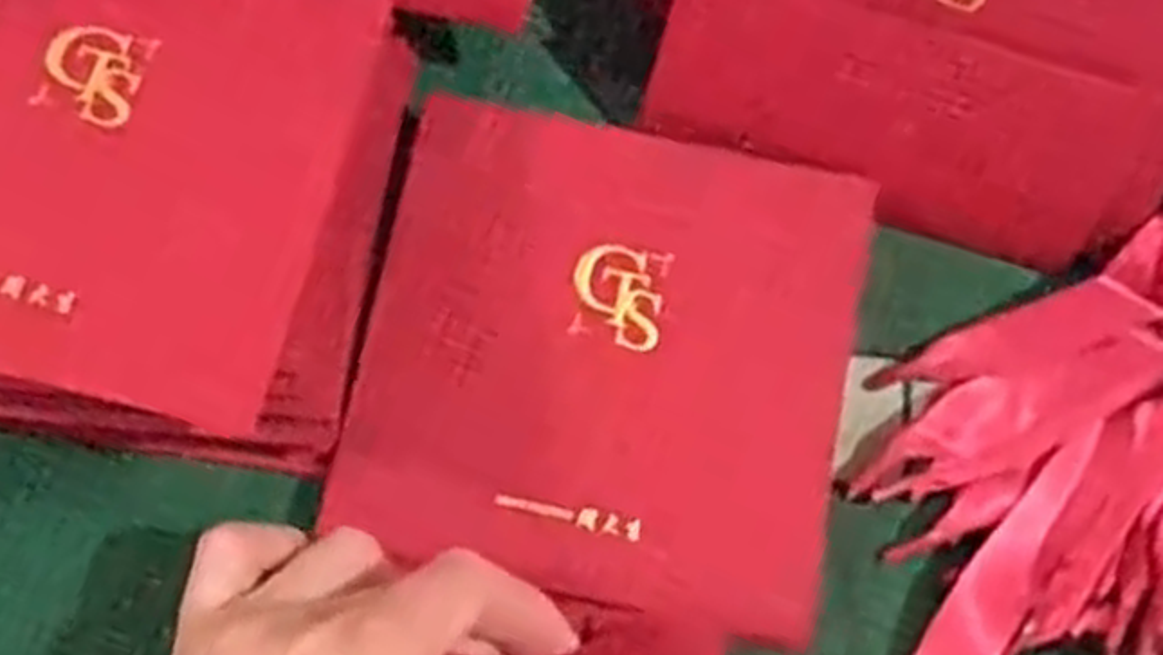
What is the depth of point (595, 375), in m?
0.380
